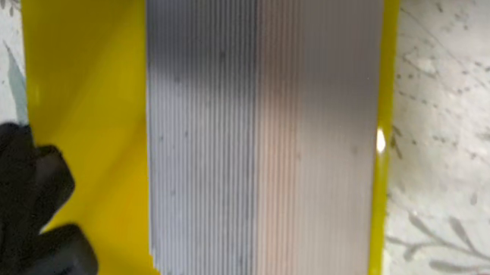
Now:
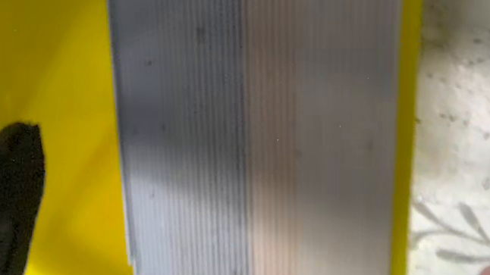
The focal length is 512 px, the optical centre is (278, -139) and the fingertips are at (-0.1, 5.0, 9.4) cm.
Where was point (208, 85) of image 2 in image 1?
[226, 101]
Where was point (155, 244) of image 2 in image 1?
[172, 236]
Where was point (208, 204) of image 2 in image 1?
[221, 201]
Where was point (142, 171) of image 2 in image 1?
[166, 172]
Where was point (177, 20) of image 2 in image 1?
[203, 45]
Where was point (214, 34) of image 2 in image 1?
[233, 58]
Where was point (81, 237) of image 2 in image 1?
[99, 234]
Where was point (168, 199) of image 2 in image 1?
[187, 196]
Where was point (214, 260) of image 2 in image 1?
[223, 249]
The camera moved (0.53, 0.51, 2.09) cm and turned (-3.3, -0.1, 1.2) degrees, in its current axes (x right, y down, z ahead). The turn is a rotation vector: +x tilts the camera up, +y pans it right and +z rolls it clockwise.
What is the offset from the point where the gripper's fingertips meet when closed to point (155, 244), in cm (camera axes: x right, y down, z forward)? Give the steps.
Same point in image 1: (172, 236)
Lens distortion: small
With the camera's turn undone = (172, 236) rotated by (3.3, 0.1, -1.2) degrees = (184, 194)
Parallax in y = 194 - 244 = -50 px
Pixels from centre = 194 - (-139) = 333 px
Depth = (focal length × move down - pixels from centre × move ahead) / parallax = (512 × 0.51 - 333 × 2.09) / (-50) = (261.12 - 695.97) / (-50) = -434.85 / (-50) = 8.7 cm
Right of the camera ≈ -2.1 cm
Down from the camera ≈ 6.1 cm
Offset = (right, down, depth) - fingertips = (-2.1, 6.1, 8.7) - (-0.1, 5.0, 9.4) = (-2.0, 1.1, -0.7) cm
Would the fingertips close on that exact spot? maybe
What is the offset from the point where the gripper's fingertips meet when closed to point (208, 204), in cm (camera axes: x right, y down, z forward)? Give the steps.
Same point in image 1: (221, 201)
Lens distortion: small
With the camera's turn undone = (221, 201) rotated by (3.3, 0.1, -1.2) degrees = (230, 161)
Parallax in y = 161 - 204 = -43 px
Pixels from centre = 161 - (-139) = 300 px
Depth = (focal length × move down - pixels from centre × move ahead) / parallax = (512 × 0.51 - 300 × 2.09) / (-43) = (261.12 - 627) / (-43) = -365.88 / (-43) = 8.5 cm
Right of the camera ≈ -1.2 cm
Down from the camera ≈ 5.4 cm
Offset = (right, down, depth) - fingertips = (-1.2, 5.4, 8.5) - (-0.1, 5.0, 9.4) = (-1.1, 0.4, -0.9) cm
Would the fingertips close on that exact spot? yes
